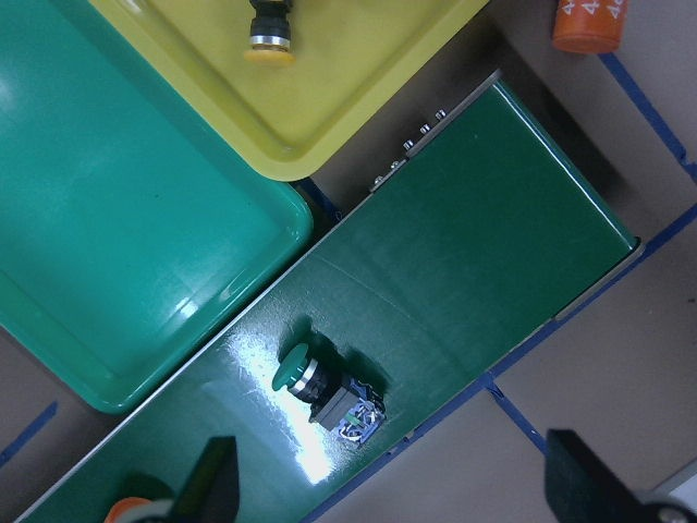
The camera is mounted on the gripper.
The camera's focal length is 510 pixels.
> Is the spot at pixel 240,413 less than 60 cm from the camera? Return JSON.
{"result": true}
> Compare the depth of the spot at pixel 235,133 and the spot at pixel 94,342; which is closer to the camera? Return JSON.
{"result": "spot at pixel 235,133"}
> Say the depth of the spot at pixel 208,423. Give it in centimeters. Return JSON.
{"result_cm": 35.5}
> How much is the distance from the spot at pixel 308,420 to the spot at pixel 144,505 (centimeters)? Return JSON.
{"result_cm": 14.0}
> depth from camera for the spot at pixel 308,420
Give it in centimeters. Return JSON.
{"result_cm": 35.5}
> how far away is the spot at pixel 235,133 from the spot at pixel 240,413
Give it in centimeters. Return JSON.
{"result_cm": 19.2}
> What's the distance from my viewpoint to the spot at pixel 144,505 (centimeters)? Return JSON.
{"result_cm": 36.9}
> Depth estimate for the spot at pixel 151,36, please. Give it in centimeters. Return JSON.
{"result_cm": 32.5}
